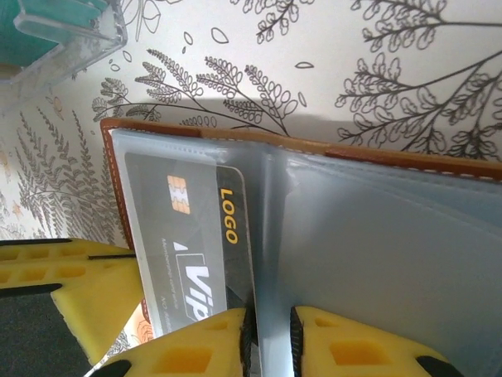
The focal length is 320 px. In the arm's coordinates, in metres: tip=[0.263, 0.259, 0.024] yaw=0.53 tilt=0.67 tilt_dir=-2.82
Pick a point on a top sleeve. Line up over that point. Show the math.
Top sleeve: at (195, 249)
Going straight down, the gripper lands at: (272, 320)
Error right in the image ≈ -0.027 m
Error up in the image ≈ 0.017 m
Image right, in the arm's axes = (cos(yaw), sin(yaw)) = (cos(0.53), sin(0.53)) = (0.863, 0.506)
Image up, in the arm's axes = (-sin(yaw), cos(yaw)) = (-0.506, 0.863)
Move = error right × image right + error up × image up = -0.027 × (0.863, 0.506) + 0.017 × (-0.506, 0.863) = (-0.032, 0.001) m
New position = tip + move = (0.263, 0.259) + (-0.032, 0.001) = (0.231, 0.260) m
Length of the move = √((-0.032)² + 0.001²) = 0.032 m
Already lined up (within 0.02 m)? 0.032 ≥ 0.02, so no
